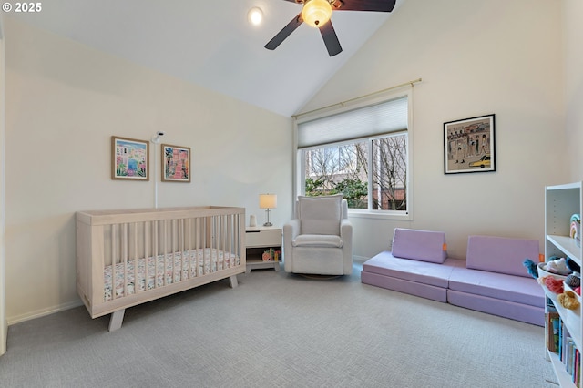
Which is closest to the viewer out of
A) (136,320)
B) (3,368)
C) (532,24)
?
(3,368)

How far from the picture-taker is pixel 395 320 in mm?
1998

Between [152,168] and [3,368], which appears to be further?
[152,168]

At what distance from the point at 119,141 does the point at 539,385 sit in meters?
3.74

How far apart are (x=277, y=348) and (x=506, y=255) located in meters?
2.40

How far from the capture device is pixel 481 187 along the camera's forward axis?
2764mm

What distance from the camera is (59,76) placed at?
2.20 metres

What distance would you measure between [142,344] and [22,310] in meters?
1.28

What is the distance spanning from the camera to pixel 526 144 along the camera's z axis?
252 centimetres

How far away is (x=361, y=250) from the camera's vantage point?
3.69m

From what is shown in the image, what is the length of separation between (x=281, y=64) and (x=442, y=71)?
6.87 feet

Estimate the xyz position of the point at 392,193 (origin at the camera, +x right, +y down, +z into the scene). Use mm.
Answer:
(1491, -7, 3553)

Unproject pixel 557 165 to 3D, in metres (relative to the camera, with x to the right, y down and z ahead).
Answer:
(2.63, -0.28, 2.38)

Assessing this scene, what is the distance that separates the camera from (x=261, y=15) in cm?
269

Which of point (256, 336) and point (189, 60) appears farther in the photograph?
point (189, 60)

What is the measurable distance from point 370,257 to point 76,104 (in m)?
3.92

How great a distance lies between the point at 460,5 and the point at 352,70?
4.67 ft

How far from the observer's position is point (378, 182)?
3.71m

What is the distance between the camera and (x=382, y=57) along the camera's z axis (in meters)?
3.46

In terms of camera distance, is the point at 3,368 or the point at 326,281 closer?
the point at 3,368

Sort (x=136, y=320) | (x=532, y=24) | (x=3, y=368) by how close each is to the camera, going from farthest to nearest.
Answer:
(x=532, y=24) → (x=136, y=320) → (x=3, y=368)

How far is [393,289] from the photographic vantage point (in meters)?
2.59

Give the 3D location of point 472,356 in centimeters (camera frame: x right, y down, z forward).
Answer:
(117, 105, 155)
